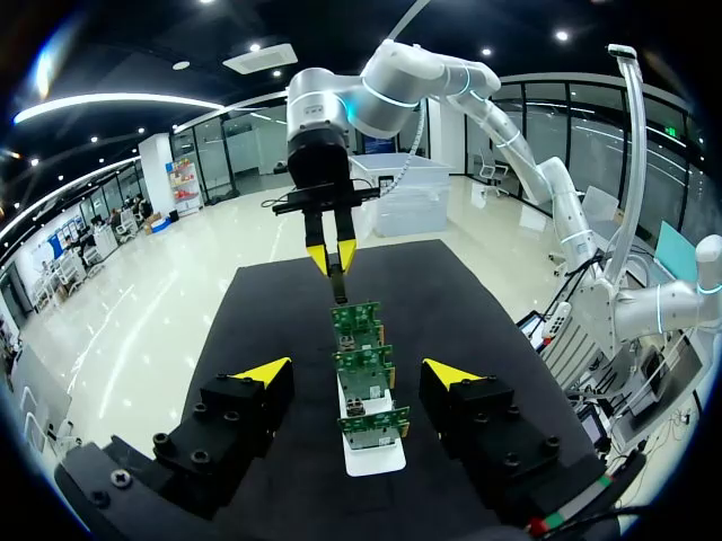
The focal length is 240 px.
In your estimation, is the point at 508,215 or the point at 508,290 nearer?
the point at 508,290

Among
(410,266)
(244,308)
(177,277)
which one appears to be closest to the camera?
(244,308)

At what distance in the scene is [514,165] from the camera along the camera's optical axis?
56.7 centimetres

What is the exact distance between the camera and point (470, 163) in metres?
5.110

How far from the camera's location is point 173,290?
6.848ft

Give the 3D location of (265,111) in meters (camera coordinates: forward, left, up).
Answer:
(4.341, 2.332, 3.903)

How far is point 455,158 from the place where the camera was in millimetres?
5028

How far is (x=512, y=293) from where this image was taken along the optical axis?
171.7 centimetres

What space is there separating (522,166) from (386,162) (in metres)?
2.341

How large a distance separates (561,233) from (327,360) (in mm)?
761

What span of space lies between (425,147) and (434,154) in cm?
34.3

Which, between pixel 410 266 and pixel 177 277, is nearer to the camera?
pixel 410 266

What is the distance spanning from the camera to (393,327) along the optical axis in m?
0.473

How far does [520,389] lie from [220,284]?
98.54 inches

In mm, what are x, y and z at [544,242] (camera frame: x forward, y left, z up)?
(2434, -2372, 411)

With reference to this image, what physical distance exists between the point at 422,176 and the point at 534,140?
3.044 metres

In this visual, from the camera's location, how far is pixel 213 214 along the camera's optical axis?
14.231ft

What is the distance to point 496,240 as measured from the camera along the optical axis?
8.290ft

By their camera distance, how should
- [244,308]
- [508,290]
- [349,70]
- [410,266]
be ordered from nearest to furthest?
[244,308]
[410,266]
[508,290]
[349,70]

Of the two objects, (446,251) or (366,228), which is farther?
(366,228)

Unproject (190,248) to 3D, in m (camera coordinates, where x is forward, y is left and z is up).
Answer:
(2.977, 2.700, 0.401)

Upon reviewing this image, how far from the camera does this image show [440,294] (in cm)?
54.5

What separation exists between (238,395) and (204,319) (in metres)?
2.121
